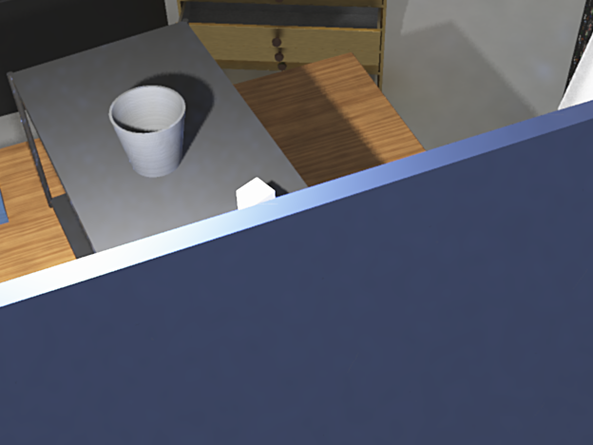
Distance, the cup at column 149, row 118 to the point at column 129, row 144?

The distance separating the cup at column 149, row 118 and the point at column 129, row 144 is roughly 0.074m.

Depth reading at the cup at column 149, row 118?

The cup at column 149, row 118 lies at roughly 1.141m from the camera.

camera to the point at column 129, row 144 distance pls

The depth of the point at column 129, row 144 is 1.078m.

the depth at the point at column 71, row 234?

From the viewpoint of this photo, the point at column 71, row 234 is 1.394m away.

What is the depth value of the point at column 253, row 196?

The image puts the point at column 253, row 196 at a depth of 1.056m.

